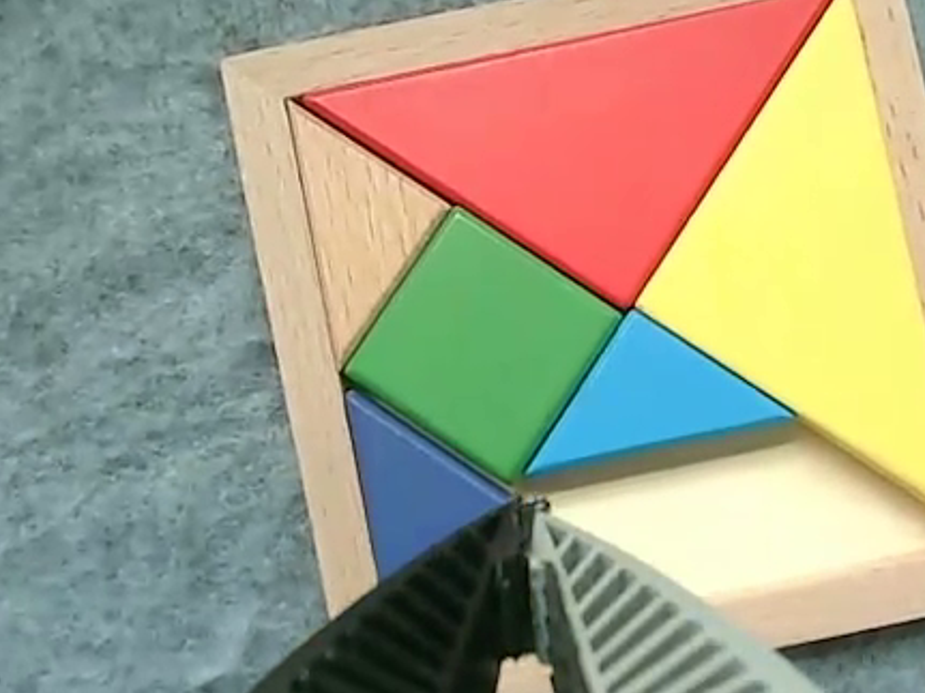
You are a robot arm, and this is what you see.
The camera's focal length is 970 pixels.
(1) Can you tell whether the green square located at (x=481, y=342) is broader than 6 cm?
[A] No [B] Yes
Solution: A
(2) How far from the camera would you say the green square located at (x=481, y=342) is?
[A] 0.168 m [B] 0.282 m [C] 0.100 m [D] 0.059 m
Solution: A
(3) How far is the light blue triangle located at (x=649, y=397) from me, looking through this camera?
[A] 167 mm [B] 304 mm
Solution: A
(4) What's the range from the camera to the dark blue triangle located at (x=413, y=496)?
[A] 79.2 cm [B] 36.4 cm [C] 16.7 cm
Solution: C
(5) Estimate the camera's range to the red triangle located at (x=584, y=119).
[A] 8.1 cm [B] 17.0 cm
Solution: B
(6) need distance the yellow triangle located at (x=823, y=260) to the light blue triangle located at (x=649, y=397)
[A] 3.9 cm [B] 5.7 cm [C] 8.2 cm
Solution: A
